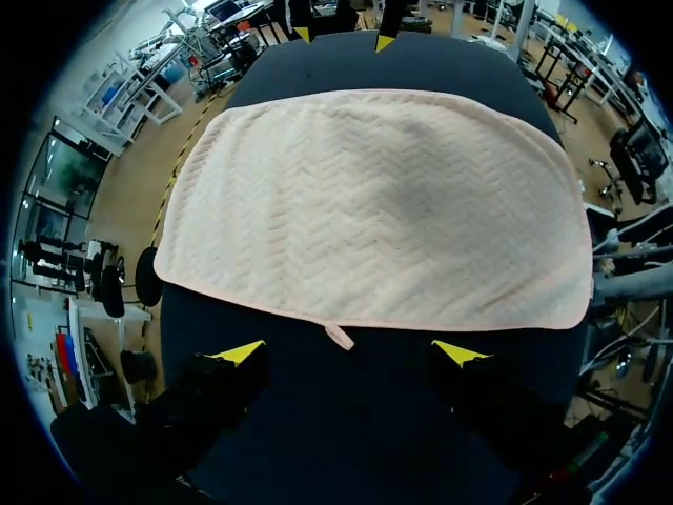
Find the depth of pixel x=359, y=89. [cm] It's roughly 27.6cm from the lens.
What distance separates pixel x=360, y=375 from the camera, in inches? I'd estimate 8.5in.
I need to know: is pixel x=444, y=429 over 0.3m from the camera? no
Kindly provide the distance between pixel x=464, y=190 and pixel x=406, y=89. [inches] Estimated: 7.5in.
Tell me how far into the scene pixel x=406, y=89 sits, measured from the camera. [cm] Close to 26.0cm.
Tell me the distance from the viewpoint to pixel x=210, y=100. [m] 1.448m.
